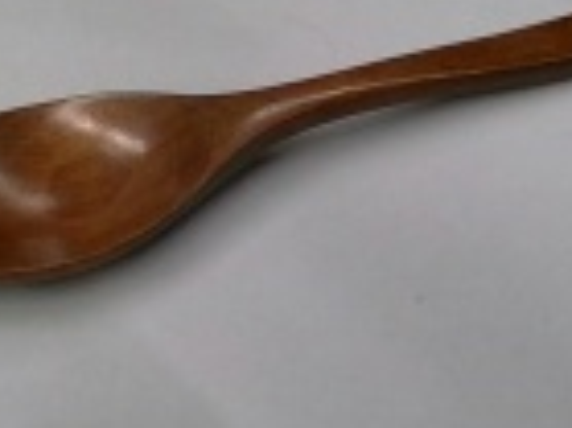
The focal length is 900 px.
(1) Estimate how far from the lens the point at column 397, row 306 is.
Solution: 14.6 centimeters
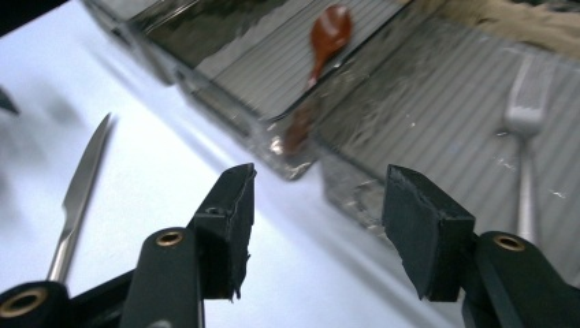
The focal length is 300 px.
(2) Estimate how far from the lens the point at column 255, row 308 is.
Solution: 18.7 centimeters
